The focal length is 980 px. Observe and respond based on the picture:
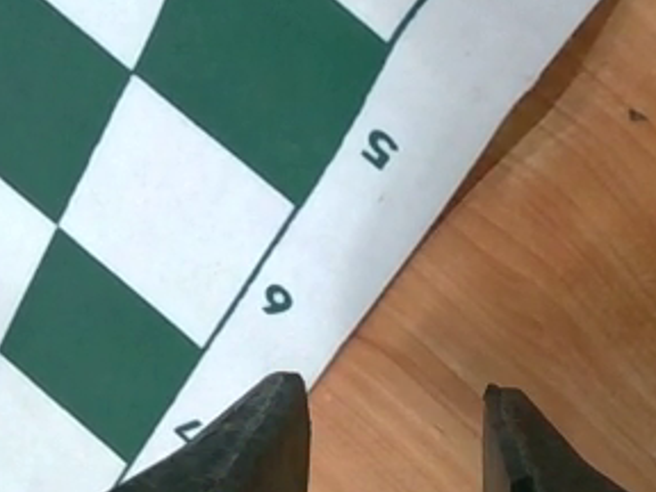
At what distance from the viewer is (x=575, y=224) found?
0.15m

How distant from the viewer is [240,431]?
0.12 metres

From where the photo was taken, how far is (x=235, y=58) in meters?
0.16

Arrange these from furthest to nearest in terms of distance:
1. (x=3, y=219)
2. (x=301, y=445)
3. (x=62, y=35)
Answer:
1. (x=3, y=219)
2. (x=62, y=35)
3. (x=301, y=445)

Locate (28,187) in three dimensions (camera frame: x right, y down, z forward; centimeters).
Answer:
(-5.6, -1.1, 19.1)

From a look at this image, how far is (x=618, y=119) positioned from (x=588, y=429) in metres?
0.05

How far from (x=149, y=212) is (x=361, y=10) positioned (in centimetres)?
5.7

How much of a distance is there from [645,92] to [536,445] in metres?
0.06

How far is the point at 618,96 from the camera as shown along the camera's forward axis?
0.448ft

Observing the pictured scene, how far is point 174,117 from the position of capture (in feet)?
0.56

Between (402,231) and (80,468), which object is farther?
(80,468)

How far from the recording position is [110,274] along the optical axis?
0.19 m

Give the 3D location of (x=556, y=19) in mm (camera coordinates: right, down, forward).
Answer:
(32, -31, 134)

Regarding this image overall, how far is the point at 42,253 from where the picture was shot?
19.5 cm

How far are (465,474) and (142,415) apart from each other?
0.222ft

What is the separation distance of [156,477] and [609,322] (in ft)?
0.26

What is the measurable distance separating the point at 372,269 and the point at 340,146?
0.070 ft

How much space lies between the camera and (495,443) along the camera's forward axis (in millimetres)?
114

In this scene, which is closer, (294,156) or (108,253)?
(294,156)

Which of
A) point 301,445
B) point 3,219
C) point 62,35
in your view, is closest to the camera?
point 301,445

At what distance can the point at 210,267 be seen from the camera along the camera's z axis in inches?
7.02

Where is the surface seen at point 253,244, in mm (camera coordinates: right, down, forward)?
(-12, 0, 172)
